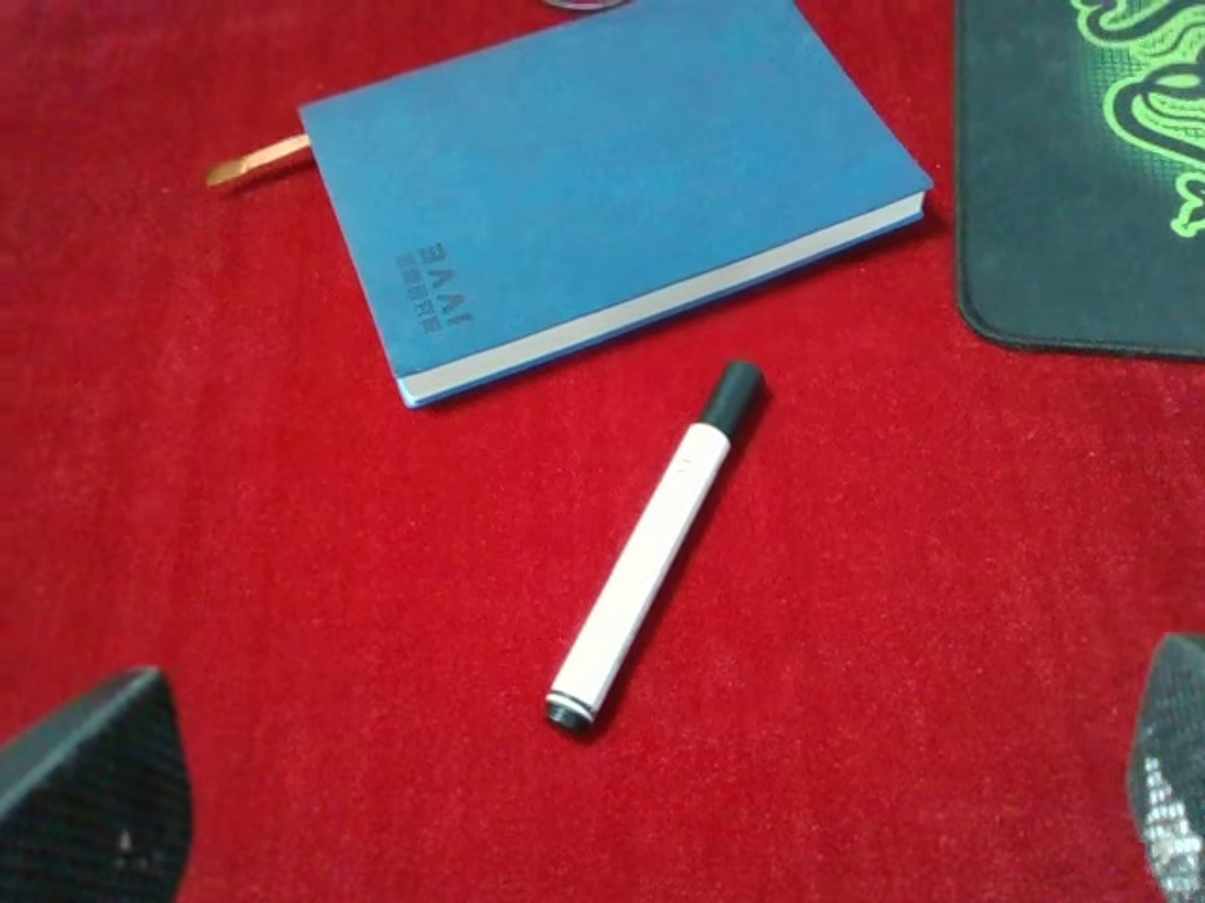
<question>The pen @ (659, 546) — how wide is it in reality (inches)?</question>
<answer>Just about 0.7 in.</answer>
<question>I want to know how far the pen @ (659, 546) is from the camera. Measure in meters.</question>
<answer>It's about 0.390 m away.</answer>
